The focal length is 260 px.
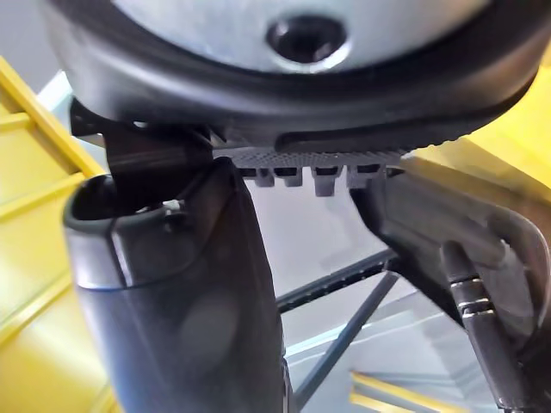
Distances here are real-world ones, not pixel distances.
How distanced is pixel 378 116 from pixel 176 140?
0.149ft

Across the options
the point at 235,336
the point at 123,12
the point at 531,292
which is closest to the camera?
the point at 123,12

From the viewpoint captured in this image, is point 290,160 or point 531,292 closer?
point 290,160

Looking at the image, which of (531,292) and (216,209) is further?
(531,292)

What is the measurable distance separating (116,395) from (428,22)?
104mm

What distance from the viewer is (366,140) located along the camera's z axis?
6.3 centimetres

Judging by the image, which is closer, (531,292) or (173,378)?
(173,378)

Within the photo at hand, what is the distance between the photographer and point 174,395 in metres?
0.06

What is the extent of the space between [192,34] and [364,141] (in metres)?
0.04

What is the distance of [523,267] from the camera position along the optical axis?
0.532 feet

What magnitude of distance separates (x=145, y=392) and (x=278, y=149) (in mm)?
68

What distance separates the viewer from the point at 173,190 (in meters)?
0.06

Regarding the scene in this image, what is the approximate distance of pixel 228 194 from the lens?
6.6cm

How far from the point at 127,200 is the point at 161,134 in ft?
0.06

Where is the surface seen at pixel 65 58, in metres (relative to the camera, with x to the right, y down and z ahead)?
(-0.041, -0.029, 0.049)

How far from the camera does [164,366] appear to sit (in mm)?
60

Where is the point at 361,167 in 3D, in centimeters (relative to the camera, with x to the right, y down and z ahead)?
(2.7, -1.5, 8.8)

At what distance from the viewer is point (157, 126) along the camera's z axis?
0.06 metres

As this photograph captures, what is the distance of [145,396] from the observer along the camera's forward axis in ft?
0.20

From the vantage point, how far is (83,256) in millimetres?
51

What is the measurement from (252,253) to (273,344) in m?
0.03

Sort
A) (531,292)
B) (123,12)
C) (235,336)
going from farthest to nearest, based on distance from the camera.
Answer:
(531,292) → (235,336) → (123,12)

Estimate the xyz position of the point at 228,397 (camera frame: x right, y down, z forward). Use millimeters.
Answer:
(-14, 50, 70)
